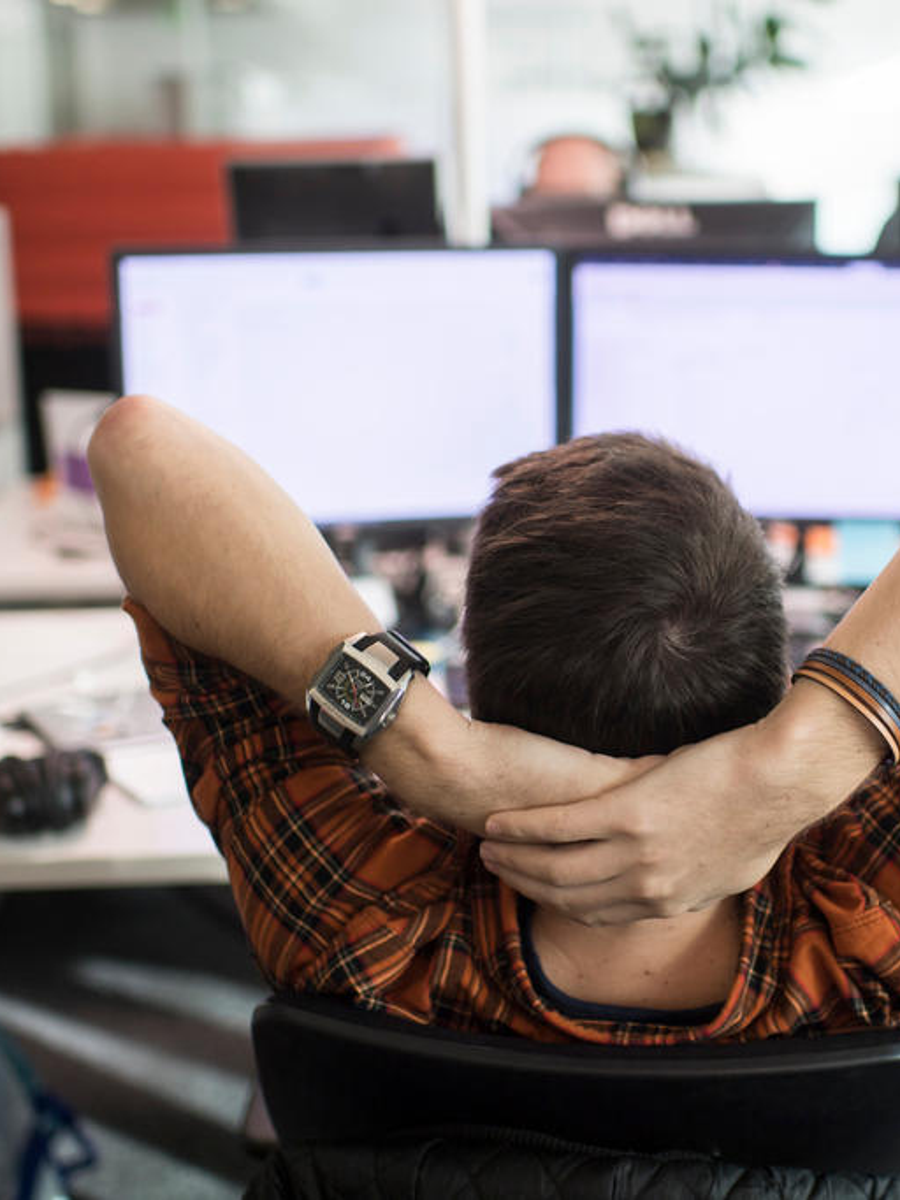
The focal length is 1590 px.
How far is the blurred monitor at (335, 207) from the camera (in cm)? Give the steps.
Opposite edges: (230, 204), (437, 200)
True size ≈ 35.8 cm
Size in pixels = sqrt((437 - 230)^2 + (204 - 200)^2) = 207 px
Depth = focal length * true size / size in pixels = 1590 * 35.8 / 207 = 275.0 cm
